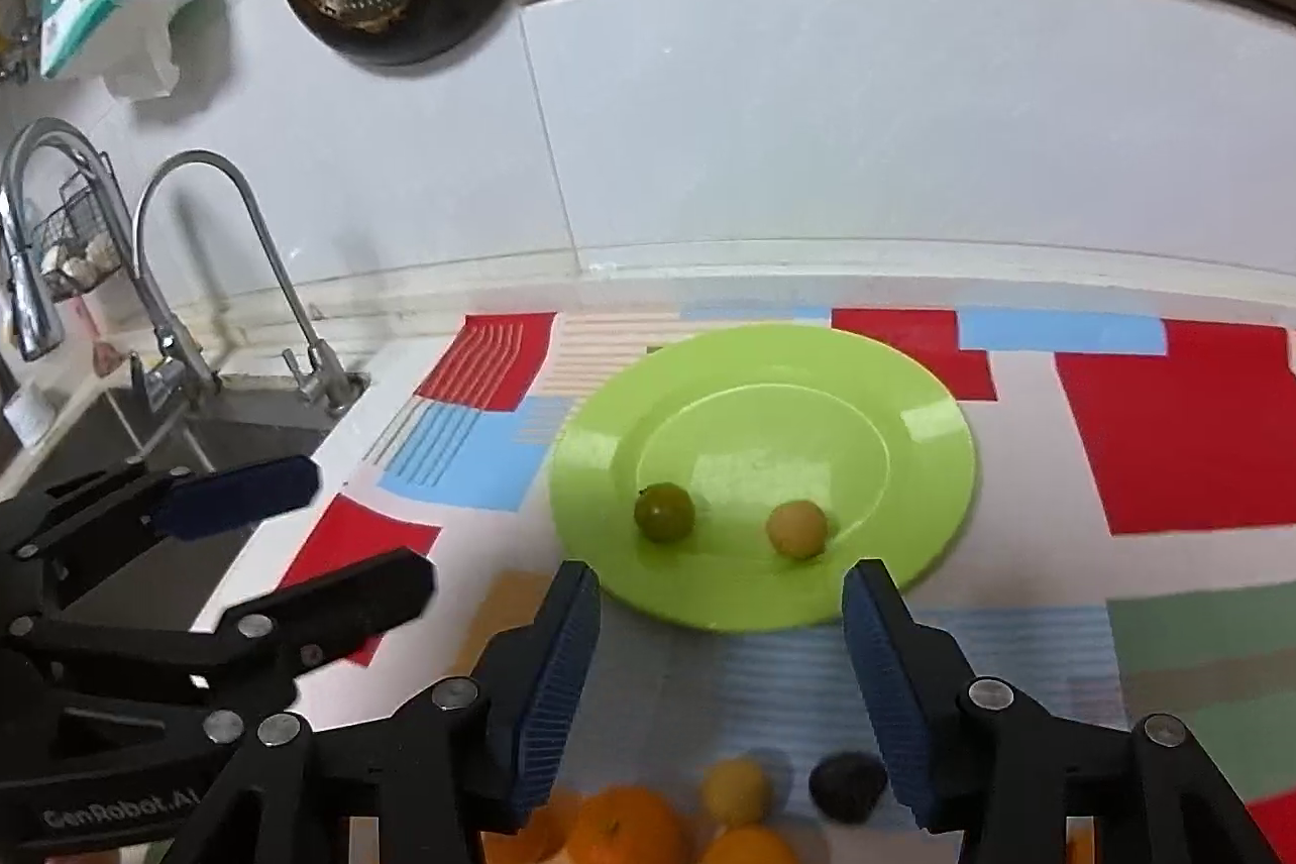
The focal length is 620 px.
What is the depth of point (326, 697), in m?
0.236
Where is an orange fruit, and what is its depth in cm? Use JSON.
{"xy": [624, 845], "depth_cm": 16.0}
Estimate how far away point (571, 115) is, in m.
0.375
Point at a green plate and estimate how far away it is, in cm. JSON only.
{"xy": [753, 417], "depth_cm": 35.6}
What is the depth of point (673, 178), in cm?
39.5
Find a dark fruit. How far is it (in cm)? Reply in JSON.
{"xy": [849, 781], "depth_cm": 17.8}
